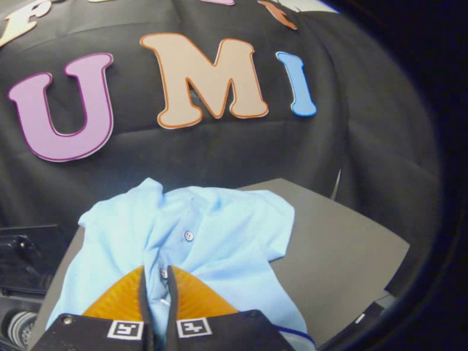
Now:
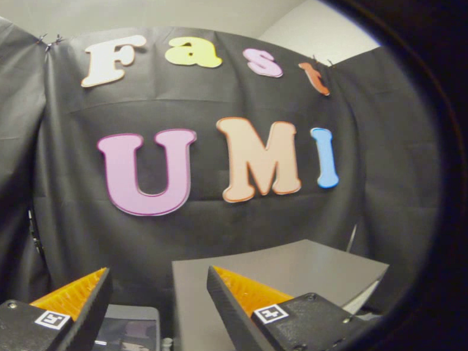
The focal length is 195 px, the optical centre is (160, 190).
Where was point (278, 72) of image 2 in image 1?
[230, 1]
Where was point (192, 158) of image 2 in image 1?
[111, 82]
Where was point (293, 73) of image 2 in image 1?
[249, 4]
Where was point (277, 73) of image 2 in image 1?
[227, 2]
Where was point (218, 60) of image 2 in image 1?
out of view
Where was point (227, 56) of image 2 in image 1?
out of view
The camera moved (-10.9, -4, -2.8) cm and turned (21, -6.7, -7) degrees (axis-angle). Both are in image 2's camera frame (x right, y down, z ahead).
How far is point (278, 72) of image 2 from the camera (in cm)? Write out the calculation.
Same point in image 1: (230, 1)
Lens distortion: too large to triangulate
Estimated depth ~ 52.7 cm
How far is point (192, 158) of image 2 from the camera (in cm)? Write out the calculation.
Same point in image 1: (111, 82)
Lens distortion: too large to triangulate
Estimated depth ~ 50.4 cm
